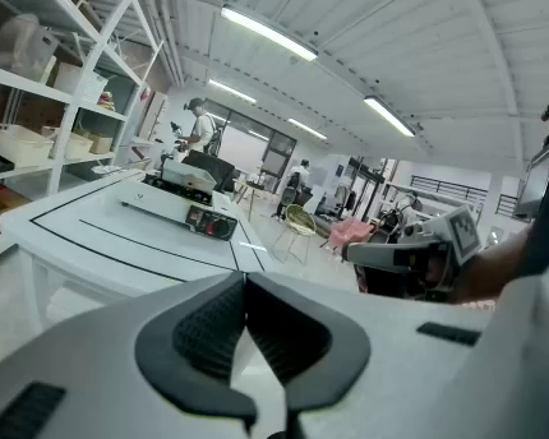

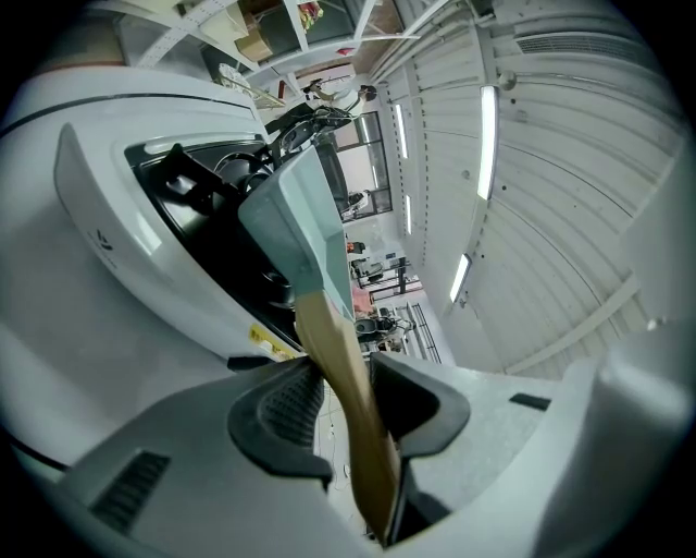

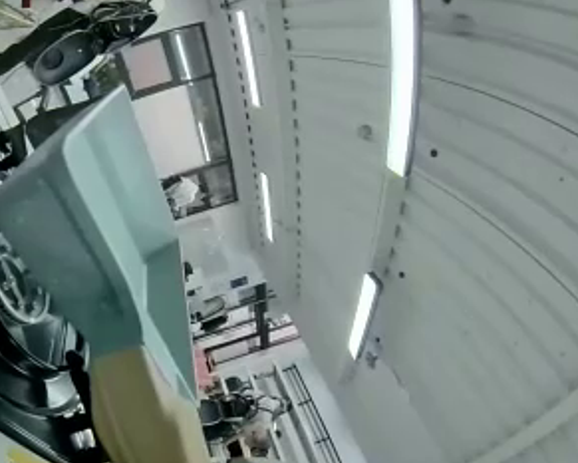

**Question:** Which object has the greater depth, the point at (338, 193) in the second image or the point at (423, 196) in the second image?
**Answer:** The point at (423, 196) in the second image is further.

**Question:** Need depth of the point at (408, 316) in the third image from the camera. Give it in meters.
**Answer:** About 2.97 metres.

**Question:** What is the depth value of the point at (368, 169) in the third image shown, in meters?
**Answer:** Looks like 3.09 metres.

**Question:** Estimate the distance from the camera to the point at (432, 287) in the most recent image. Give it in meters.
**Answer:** Around 2.63 metres.

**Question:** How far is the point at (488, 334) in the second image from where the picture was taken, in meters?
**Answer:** About 2.39 metres.

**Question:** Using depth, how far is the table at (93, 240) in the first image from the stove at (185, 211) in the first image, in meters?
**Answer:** Somewhere around 0.24 metres.

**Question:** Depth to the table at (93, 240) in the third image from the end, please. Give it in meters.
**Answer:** Approximately 0.27 metres.

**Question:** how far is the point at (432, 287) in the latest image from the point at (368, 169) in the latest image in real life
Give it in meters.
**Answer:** Around 1.22 metres.

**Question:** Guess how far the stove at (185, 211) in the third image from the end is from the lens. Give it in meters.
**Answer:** I'd estimate 0.48 metres.

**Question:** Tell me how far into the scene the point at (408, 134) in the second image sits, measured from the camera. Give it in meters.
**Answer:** I'd estimate 2.89 metres.

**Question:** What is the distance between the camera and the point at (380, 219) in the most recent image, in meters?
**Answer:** That's 2.75 metres.

